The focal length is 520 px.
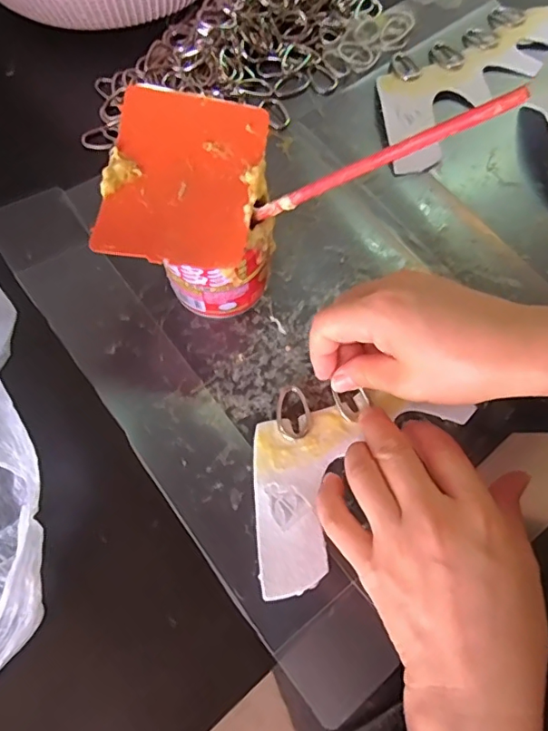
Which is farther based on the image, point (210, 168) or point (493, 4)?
point (493, 4)

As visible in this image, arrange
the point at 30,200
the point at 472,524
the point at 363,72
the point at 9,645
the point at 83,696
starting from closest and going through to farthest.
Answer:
the point at 472,524 < the point at 9,645 < the point at 83,696 < the point at 30,200 < the point at 363,72

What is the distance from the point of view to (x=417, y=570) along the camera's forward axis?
8.76 inches

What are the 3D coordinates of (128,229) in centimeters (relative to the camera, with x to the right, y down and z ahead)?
(-7.5, -7.0, 26.7)

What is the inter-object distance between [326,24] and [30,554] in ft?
1.402

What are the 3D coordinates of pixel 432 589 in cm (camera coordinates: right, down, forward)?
(6.7, 9.4, 21.8)

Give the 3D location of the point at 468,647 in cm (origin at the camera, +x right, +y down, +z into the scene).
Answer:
(7.8, 11.3, 20.7)

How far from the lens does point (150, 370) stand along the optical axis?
31.3cm

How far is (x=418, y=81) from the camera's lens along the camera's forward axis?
0.389 m

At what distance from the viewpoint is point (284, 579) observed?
0.896ft

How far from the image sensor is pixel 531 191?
1.211 ft

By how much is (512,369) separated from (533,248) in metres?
0.159

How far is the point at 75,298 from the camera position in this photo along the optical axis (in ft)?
1.066

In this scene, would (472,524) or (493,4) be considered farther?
(493,4)

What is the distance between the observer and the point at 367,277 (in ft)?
1.117

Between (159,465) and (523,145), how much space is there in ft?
1.121

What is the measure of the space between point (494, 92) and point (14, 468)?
41.5 cm

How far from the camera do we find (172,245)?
0.264m

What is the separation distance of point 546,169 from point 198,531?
13.33 inches

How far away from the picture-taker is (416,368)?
250mm

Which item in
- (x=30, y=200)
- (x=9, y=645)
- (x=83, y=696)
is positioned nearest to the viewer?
(x=9, y=645)

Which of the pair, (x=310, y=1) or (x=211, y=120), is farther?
(x=310, y=1)
